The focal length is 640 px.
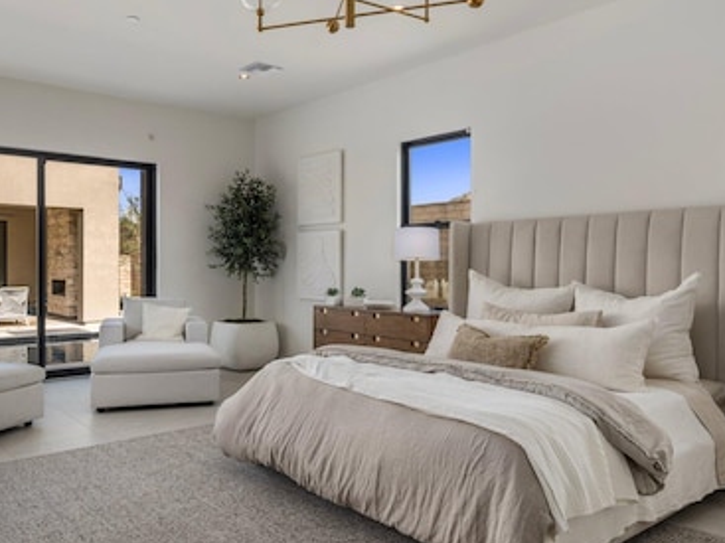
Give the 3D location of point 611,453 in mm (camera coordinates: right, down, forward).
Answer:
(946, 697, 2454)

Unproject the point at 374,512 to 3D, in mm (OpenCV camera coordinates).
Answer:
(46, 991, 2575)

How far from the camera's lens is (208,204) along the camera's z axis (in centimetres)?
736

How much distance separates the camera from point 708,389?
3.43 m

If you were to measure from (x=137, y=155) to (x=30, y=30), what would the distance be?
6.95 ft

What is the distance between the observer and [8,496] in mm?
3027

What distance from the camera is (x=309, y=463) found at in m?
2.93

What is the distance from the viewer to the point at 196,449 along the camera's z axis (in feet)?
12.8

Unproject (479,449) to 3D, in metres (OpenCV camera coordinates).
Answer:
(0.41, 0.64, 2.26)

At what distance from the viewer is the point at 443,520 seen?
229cm

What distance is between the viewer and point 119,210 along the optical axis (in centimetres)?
703

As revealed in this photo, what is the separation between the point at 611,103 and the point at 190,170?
4.57 metres

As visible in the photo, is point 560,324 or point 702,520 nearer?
point 702,520

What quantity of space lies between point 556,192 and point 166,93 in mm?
4076

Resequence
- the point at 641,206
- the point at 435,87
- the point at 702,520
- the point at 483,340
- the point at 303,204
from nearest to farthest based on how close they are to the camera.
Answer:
the point at 702,520
the point at 483,340
the point at 641,206
the point at 435,87
the point at 303,204

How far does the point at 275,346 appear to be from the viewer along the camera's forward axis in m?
7.05

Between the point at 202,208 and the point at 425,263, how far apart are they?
2.92m

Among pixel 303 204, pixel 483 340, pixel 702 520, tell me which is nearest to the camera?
pixel 702 520

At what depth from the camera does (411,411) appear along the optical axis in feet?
8.58

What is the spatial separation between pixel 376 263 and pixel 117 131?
3093 millimetres

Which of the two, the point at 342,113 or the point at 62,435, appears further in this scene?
the point at 342,113

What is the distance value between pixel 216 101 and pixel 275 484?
15.8 feet

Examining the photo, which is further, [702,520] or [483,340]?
[483,340]
